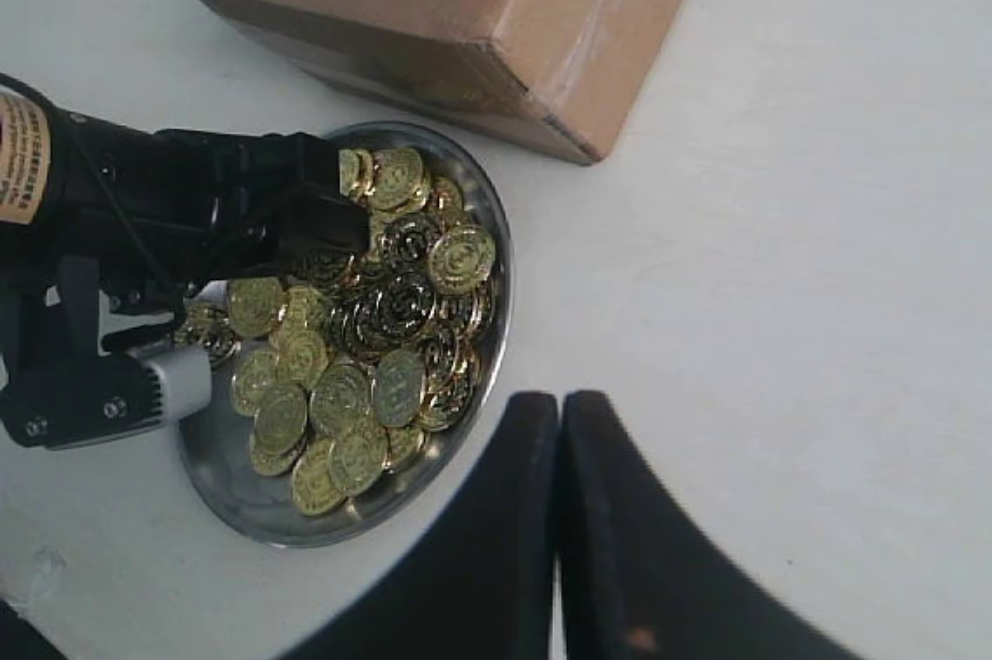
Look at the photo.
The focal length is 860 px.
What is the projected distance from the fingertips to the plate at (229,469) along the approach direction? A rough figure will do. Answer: about 10 inches
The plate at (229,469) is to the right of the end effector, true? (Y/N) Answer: N
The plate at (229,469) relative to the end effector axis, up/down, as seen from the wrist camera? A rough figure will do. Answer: 7 inches down
